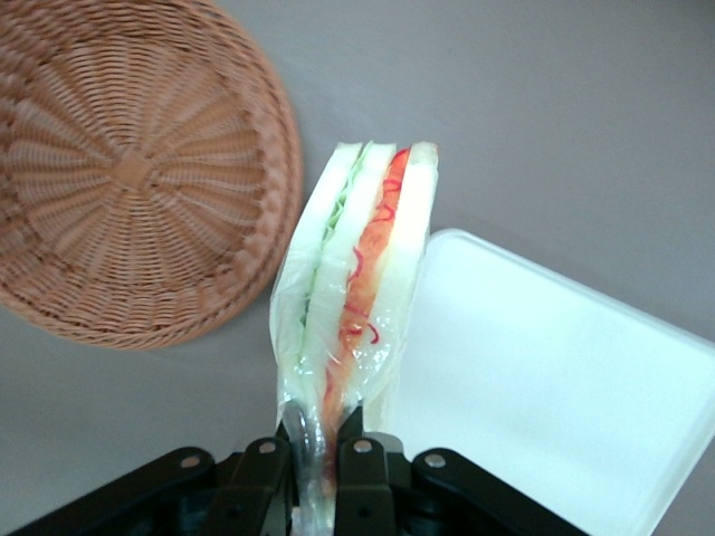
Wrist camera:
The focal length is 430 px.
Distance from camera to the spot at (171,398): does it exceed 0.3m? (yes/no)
Yes.
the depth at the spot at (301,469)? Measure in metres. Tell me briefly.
Estimated at 0.128m.
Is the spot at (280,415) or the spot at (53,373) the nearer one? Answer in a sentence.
The spot at (280,415) is in front.
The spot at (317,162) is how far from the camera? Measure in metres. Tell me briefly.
Looks like 0.393m.
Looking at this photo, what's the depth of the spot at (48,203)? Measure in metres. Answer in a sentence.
It's about 0.375m away.
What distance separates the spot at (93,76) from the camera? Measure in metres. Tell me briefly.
Roughly 0.357m.
